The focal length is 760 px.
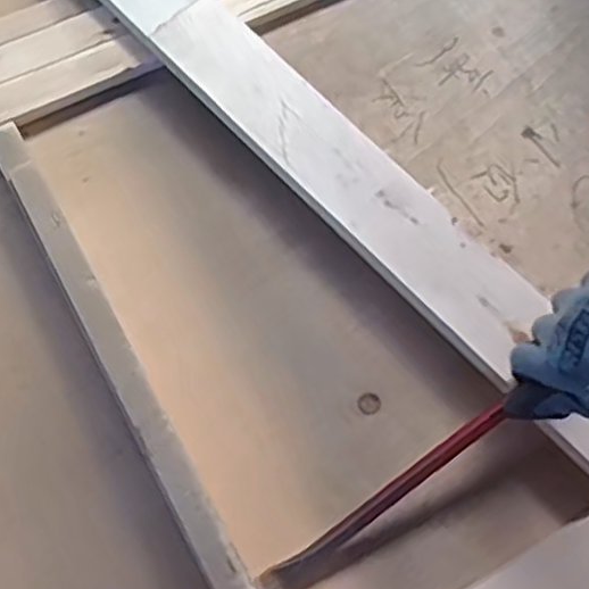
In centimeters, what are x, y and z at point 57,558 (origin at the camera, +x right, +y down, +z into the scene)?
(-16.0, 17.5, 50.7)

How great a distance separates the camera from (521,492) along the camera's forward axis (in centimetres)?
57.6

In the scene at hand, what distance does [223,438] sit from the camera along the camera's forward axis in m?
0.56

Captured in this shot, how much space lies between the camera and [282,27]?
658 mm

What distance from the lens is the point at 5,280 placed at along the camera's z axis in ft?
1.82

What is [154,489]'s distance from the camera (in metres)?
0.53

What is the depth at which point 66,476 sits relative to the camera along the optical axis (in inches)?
20.49

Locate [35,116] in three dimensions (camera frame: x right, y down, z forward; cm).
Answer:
(-21.5, -14.8, 59.8)

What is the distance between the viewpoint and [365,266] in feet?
1.96

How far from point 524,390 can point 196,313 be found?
0.23 m

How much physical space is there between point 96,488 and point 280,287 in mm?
201

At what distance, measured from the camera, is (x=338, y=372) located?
0.59 metres

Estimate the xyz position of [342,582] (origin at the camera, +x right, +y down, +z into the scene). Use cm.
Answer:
(2.7, 19.0, 54.0)

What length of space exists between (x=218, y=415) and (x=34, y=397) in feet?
0.44

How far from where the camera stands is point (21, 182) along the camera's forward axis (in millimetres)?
543
